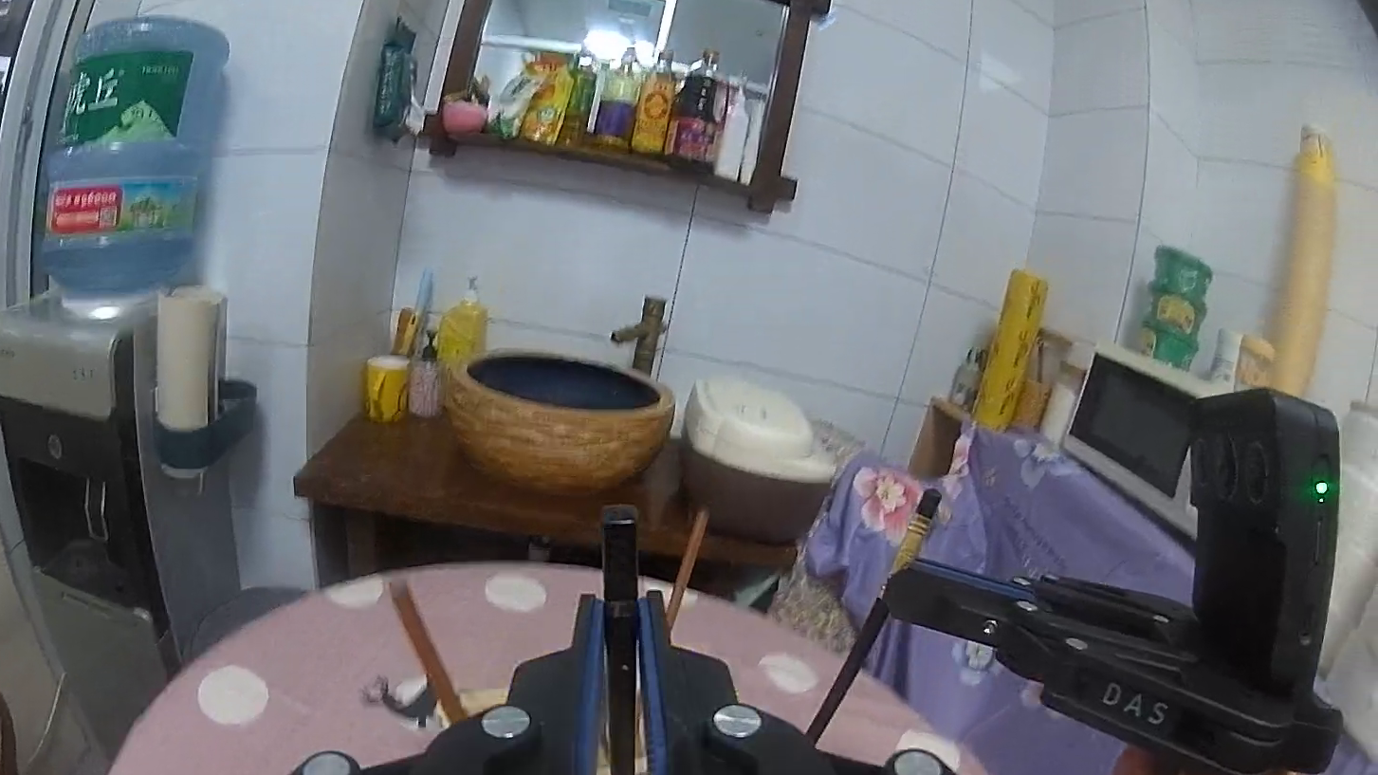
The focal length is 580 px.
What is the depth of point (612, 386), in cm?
109.8
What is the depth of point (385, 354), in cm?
114.8
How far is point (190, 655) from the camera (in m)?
0.713
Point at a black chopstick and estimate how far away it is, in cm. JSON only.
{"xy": [620, 574], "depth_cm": 11.5}
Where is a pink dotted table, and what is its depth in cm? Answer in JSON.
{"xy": [260, 707], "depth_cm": 39.4}
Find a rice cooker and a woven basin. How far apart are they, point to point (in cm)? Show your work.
Rice cooker: at (753, 441), depth ≈ 78.4 cm
Woven basin: at (563, 422), depth ≈ 81.1 cm
Offset in the image plane ≈ 26.3 cm
Depth offset = 81.1 − 78.4 = 2.7 cm
Straight-line distance = √(offset in the image plane² + depth offset²) = √(26.3² + 2.7²) = 26.4 cm
